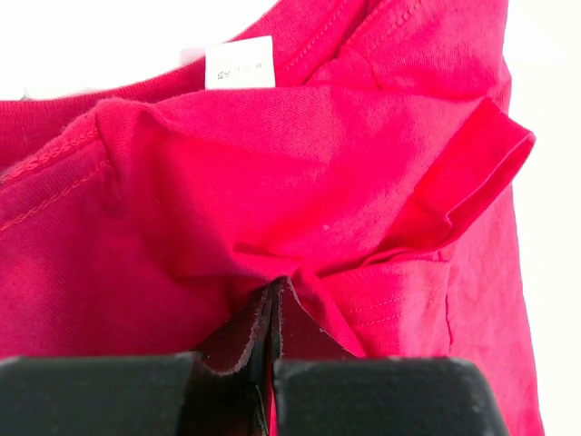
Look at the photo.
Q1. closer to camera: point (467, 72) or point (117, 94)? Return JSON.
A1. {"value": "point (117, 94)"}

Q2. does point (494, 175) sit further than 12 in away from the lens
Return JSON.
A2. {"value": false}

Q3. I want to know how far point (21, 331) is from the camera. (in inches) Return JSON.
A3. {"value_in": 3.9}

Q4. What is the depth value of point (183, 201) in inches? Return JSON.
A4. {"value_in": 4.4}

